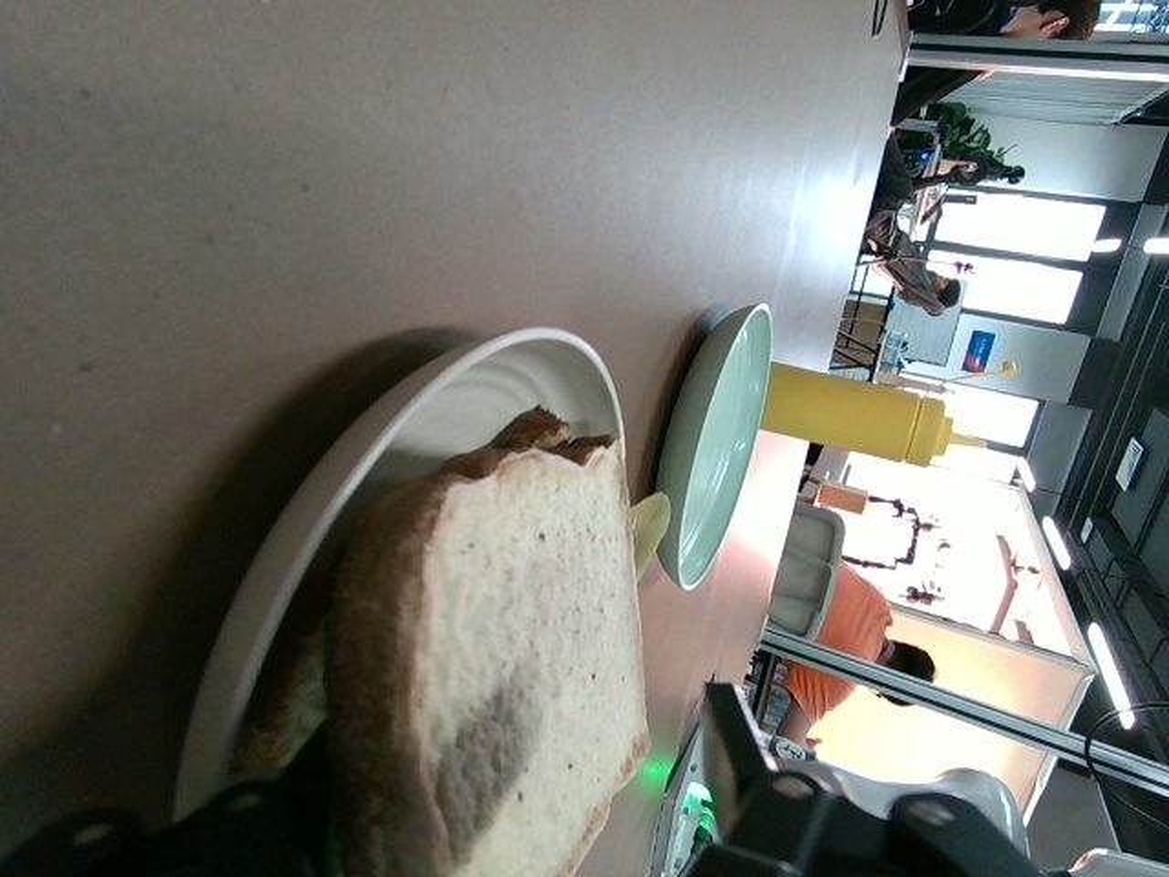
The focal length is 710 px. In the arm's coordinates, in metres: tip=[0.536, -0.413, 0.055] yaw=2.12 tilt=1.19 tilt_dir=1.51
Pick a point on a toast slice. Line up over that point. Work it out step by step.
Toast slice: pixel (484, 686)
Going straight down, the gripper lands at: (545, 714)
Error right in the image ≈ -0.013 m
Error up in the image ≈ 0.024 m
Image right, in the arm's axes = (cos(yaw), sin(yaw)) = (cos(2.12), sin(2.12)) = (-0.522, 0.853)
Image up, in the arm's axes = (-sin(yaw), cos(yaw)) = (-0.853, -0.522)
Move = error right × image right + error up × image up = -0.013 × (-0.522, 0.853) + 0.024 × (-0.853, -0.522) = (-0.014, -0.024) m
Target = tip + move = (0.536, -0.413) + (-0.014, -0.024) = (0.522, -0.437) m
Distance to move = √((-0.014)² + (-0.024)²) = 0.028 m
Lined up before the move (within 0.02 m)? 0.028 ≥ 0.02, so no
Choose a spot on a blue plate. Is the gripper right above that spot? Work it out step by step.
Blue plate: pixel (704, 415)
Going straight down, the gripper lands at: (545, 714)
Error right in the image ≈ 0.242 m
Error up in the image ≈ -0.080 m (measured parallel to the ground, though from here the point appears above the landing spot)
Image right, in the arm's axes = (cos(yaw), sin(yaw)) = (cos(2.12), sin(2.12)) = (-0.522, 0.853)
Image up, in the arm's axes = (-sin(yaw), cos(yaw)) = (-0.853, -0.522)
Move = error right × image right + error up × image up = 0.242 × (-0.522, 0.853) + (-0.080) × (-0.853, -0.522) = (-0.058, 0.248) m
Target = tip + move = (0.536, -0.413) + (-0.058, 0.248) = (0.478, -0.165) m
Distance to move = √((-0.058)² + 0.248²) = 0.255 m
Lined up (within 0.02 m)? 0.255 ≥ 0.02, so no
